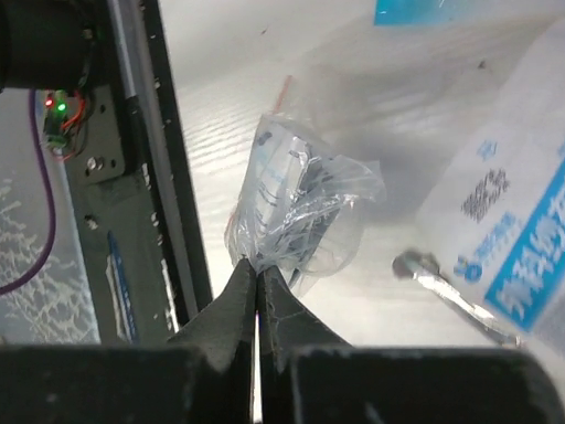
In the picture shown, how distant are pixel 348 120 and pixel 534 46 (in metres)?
0.077

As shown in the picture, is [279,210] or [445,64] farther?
[445,64]

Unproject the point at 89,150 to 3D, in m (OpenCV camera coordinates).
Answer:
(-0.147, -0.047, 0.322)

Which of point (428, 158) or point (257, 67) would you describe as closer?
point (428, 158)

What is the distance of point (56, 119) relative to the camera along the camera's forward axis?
33.8 centimetres

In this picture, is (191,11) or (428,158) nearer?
(428,158)

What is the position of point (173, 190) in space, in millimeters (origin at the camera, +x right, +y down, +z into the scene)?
(-75, -15, 294)

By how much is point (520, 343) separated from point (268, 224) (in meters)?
0.094

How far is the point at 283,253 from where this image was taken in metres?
0.145

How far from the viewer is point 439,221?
16.1 cm

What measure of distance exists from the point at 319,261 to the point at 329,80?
89mm

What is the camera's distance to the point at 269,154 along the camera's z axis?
153mm

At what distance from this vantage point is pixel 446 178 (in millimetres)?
159

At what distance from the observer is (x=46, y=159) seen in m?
0.389

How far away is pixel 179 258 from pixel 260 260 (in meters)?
0.176

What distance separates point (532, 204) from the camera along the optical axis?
14.3cm

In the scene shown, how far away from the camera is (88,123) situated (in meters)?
0.317
